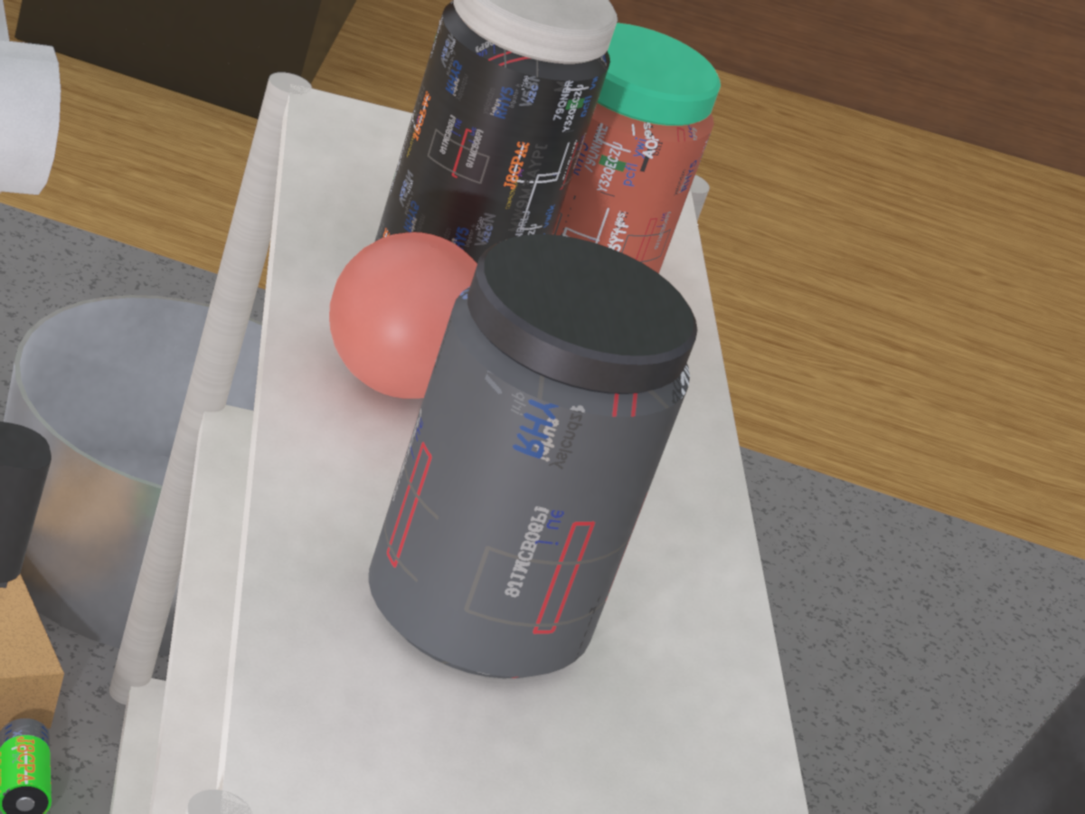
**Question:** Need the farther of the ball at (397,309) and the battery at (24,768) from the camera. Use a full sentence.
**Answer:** Comparing the ball at (397,309) with the battery at (24,768), the object at greater depth is the battery.

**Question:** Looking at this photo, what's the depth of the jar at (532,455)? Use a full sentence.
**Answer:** The distance from the camera to the jar at (532,455) is 0.82 metres.

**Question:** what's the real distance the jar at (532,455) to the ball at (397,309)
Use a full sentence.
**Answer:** The ball at (397,309) lies at a distance from the jar at (532,455) of about 0.16 metres.

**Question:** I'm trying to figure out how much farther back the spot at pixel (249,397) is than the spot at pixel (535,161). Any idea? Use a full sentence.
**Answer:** Along the optical axis, the spot at pixel (249,397) is offset behind the spot at pixel (535,161) by 0.54 metres.

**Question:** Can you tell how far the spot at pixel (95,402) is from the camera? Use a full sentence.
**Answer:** The camera's distance to the spot at pixel (95,402) comes out to 1.56 metres.

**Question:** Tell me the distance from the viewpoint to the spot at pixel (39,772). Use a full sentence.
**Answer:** In camera coordinates, the spot at pixel (39,772) has a depth of 1.30 metres.

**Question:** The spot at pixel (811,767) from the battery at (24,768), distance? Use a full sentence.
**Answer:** The real-world distance between the spot at pixel (811,767) and the battery at (24,768) is approximately 0.48 metres.

